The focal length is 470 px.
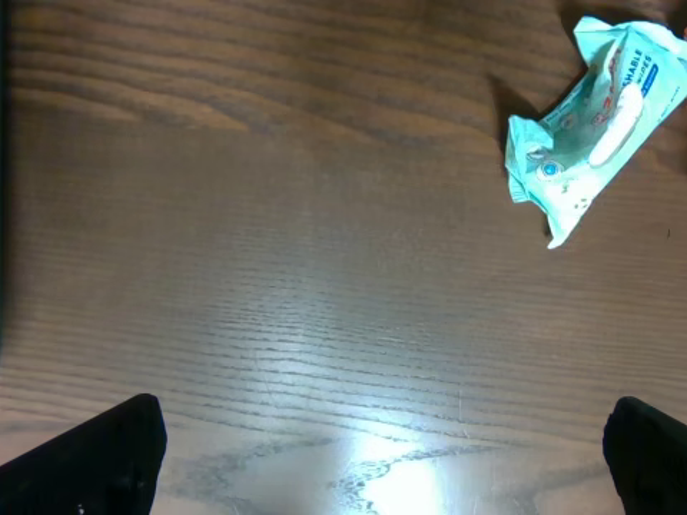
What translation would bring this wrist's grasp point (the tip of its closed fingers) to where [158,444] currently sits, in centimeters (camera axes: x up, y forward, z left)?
(-0.6, 0.9, 4.7)

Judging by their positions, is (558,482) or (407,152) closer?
(407,152)

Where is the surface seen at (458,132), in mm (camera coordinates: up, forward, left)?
(73, 265, -67)

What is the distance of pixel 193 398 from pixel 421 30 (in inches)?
10.08

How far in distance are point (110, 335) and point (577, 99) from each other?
11.86 inches

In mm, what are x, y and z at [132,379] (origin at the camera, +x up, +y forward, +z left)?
(-74, 292, 128)

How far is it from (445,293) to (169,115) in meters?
0.191

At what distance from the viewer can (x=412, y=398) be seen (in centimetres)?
28.6

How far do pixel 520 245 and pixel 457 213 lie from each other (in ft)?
0.141

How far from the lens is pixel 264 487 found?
0.298 meters

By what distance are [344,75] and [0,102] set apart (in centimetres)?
19.1

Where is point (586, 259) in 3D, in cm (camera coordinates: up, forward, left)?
(-0.1, 27.1, -14.8)

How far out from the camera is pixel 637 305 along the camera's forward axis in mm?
273

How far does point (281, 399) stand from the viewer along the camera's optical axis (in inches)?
11.42

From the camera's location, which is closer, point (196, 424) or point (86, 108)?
point (86, 108)

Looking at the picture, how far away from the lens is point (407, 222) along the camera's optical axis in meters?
0.273

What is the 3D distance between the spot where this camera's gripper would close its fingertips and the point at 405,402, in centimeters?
20.3

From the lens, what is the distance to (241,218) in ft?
0.910

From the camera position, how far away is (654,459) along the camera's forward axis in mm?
75

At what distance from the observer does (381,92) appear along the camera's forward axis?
0.265 m

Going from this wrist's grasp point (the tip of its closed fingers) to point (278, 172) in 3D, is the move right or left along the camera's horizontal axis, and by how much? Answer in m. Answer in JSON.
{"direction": "left", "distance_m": 0.044}

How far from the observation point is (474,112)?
264 millimetres

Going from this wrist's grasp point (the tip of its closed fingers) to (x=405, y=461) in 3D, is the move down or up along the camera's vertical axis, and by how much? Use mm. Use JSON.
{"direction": "down", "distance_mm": 96}

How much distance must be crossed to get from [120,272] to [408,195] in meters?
0.176
